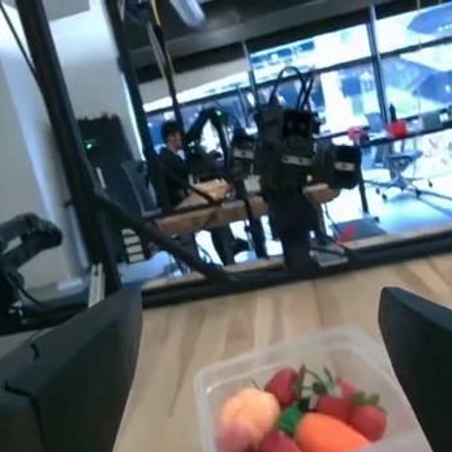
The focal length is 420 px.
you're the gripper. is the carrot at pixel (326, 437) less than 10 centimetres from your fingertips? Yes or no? No.
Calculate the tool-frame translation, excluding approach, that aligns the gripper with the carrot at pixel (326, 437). 6.1 centimetres right, then 20.5 centimetres down.
